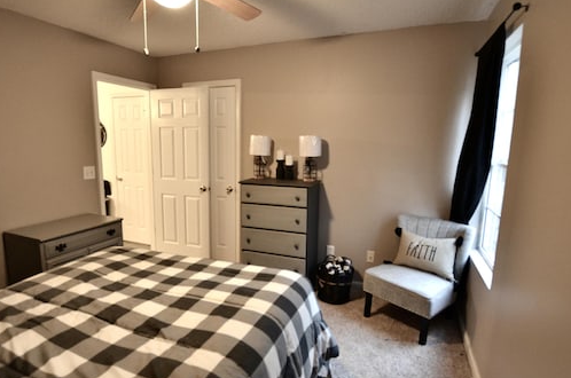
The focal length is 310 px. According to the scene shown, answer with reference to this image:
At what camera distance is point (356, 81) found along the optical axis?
10.3ft

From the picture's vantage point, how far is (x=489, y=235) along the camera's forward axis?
8.12ft

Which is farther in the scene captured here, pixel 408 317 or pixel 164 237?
pixel 164 237

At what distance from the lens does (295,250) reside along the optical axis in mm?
3018

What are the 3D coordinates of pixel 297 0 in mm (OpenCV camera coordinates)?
(76, -1375, 2319)

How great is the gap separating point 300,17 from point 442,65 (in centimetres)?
132

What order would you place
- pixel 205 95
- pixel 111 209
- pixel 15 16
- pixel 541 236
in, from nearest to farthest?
1. pixel 541 236
2. pixel 15 16
3. pixel 205 95
4. pixel 111 209

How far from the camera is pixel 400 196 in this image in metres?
3.10

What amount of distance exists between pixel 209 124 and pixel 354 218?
6.41 ft

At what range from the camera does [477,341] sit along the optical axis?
2.10 m

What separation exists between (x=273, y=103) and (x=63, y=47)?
2.03 meters

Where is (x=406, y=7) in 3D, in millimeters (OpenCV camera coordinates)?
(911, -1388, 2494)

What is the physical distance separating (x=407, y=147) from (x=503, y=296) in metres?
1.66

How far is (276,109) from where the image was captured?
3.42m

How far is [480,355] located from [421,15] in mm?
2531

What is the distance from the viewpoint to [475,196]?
2.48 metres

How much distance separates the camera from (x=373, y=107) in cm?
311

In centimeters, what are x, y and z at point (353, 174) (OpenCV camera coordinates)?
(68, -14, 323)

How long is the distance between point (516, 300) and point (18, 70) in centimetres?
366

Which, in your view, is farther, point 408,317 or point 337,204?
point 337,204

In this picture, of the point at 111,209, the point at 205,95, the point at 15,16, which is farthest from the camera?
the point at 111,209

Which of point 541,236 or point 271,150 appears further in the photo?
point 271,150

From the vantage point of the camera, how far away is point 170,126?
358 cm
